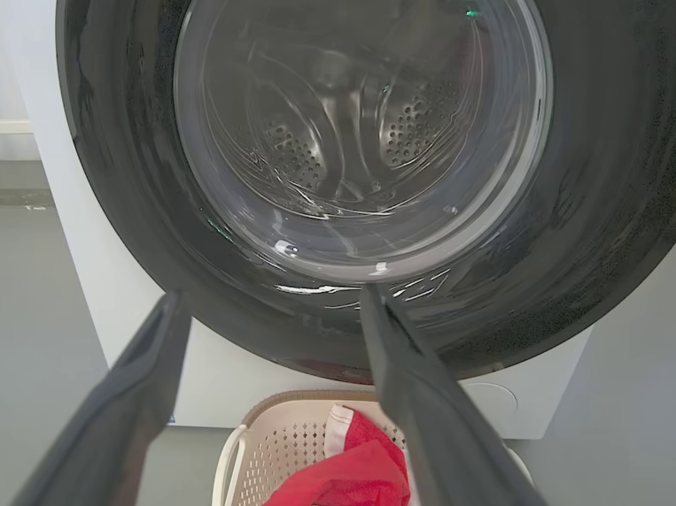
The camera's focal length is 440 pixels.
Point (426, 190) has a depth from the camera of 41.4 centimeters.
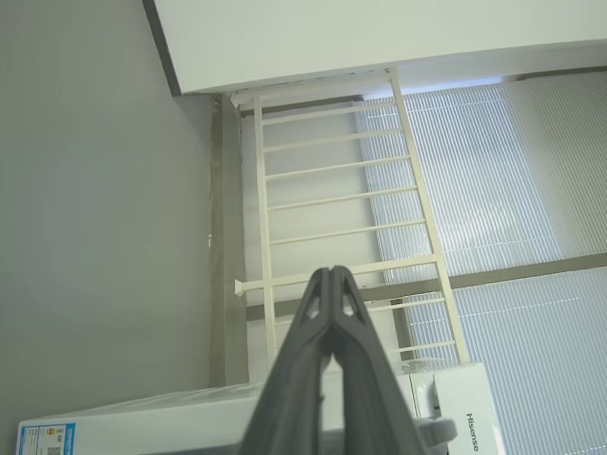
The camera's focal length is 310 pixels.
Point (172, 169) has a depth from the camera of 116.4 centimeters.
